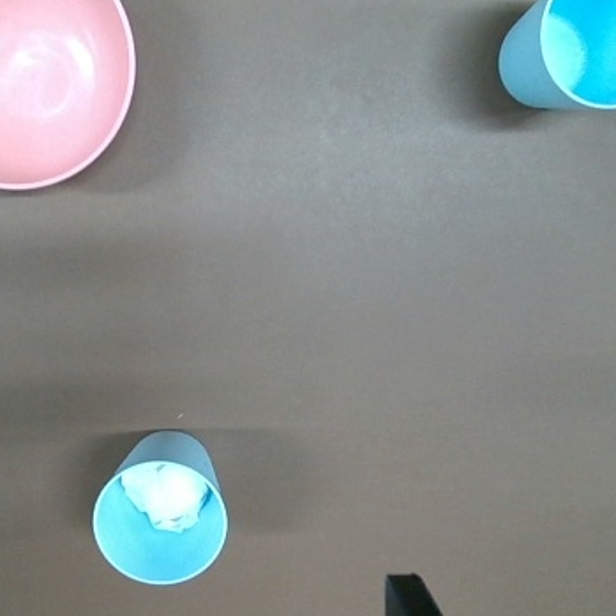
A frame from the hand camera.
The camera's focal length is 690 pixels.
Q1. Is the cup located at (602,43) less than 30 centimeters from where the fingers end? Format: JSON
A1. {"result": false}

